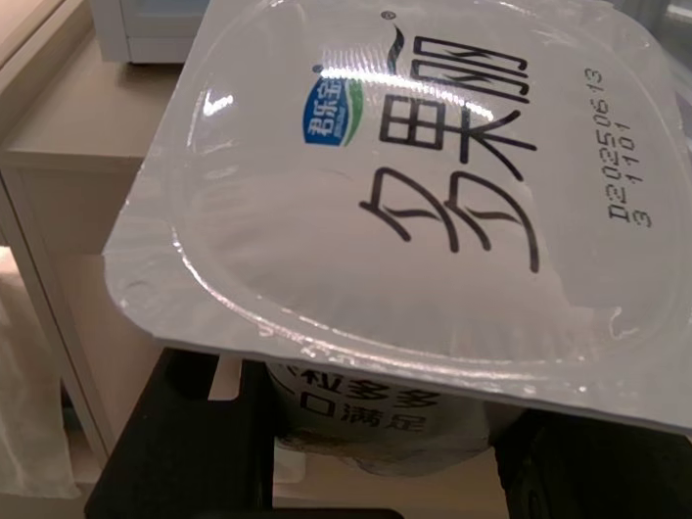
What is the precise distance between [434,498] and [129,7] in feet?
2.055

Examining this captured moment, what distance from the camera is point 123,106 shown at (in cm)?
46.5

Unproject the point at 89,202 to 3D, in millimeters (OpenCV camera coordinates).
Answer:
(-185, -41, 453)

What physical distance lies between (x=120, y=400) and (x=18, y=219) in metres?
0.298

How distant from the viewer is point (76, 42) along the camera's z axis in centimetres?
52.6

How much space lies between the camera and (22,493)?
77.1 cm

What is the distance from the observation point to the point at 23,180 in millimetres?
445

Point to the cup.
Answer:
[416, 191]

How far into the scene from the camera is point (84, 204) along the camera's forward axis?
45.5cm

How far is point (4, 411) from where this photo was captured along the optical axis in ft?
2.429

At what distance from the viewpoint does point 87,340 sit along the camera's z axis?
0.600 m

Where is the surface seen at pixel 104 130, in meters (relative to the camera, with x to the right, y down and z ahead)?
(-0.171, -0.091, 0.443)

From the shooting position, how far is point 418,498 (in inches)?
30.40
